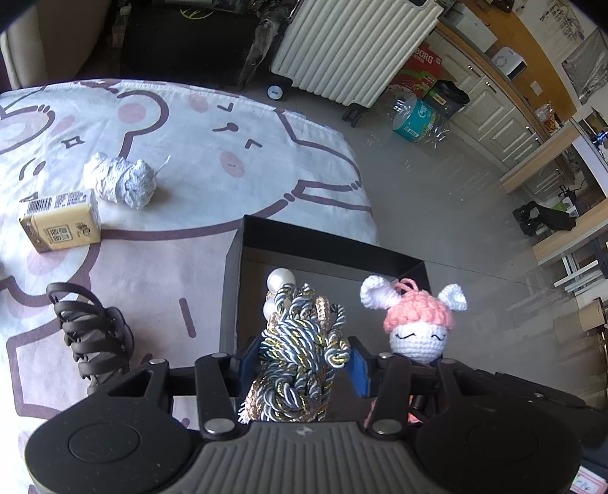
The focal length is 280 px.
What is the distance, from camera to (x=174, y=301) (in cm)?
22.9

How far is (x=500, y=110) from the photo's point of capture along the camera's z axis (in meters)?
1.168

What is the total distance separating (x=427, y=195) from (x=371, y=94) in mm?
378

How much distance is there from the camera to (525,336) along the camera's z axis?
2.739ft

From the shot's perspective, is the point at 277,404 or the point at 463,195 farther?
the point at 463,195

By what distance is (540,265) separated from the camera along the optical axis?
1.245 m

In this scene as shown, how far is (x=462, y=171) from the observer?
1135 mm

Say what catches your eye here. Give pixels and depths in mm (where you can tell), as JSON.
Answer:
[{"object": "cartoon-print cloth", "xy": [190, 152], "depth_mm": 306}, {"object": "ribbed suitcase", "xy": [350, 49], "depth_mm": 595}, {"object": "dark hair clip", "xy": [91, 334], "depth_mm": 147}, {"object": "small carton", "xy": [61, 220]}]

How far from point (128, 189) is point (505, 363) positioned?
3.304ft

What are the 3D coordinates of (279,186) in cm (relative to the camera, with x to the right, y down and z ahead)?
(-2.9, -11.3, 34.0)

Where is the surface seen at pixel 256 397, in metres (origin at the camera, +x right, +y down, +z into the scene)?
(-0.022, 0.057, 0.126)

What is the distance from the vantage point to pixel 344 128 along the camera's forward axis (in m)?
0.810

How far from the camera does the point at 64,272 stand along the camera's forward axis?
19.0 centimetres

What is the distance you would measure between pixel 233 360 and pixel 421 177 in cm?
97.4

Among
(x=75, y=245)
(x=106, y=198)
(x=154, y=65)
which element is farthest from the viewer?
(x=154, y=65)

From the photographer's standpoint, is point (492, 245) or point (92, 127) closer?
point (92, 127)

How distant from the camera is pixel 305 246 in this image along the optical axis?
0.849 ft

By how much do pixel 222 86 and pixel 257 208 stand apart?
582 mm
